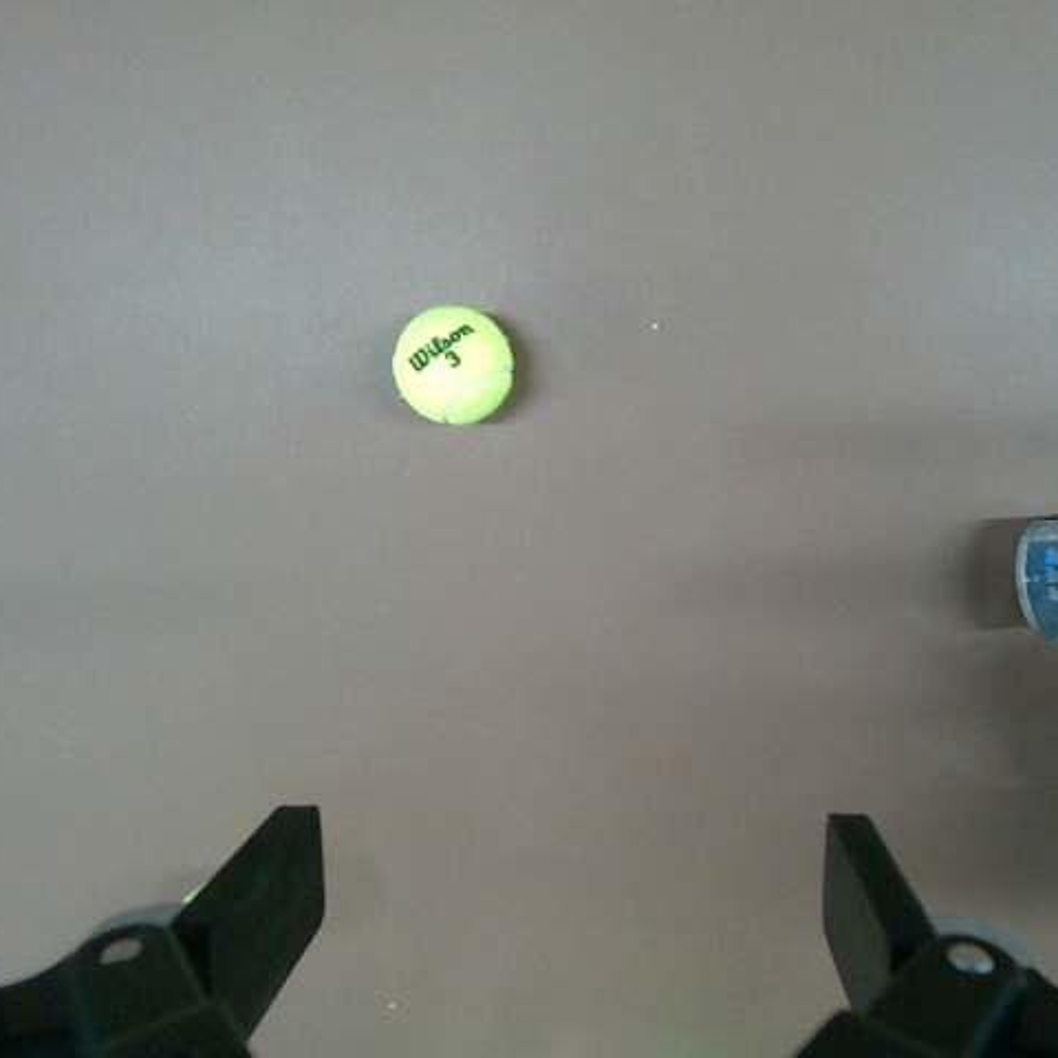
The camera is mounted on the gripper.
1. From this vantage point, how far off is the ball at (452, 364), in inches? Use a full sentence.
Looking through the camera, the ball at (452, 364) is about 18.8 in away.
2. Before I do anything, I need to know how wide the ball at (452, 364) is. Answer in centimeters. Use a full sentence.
Width-wise, the ball at (452, 364) comes in at 6.8 cm.
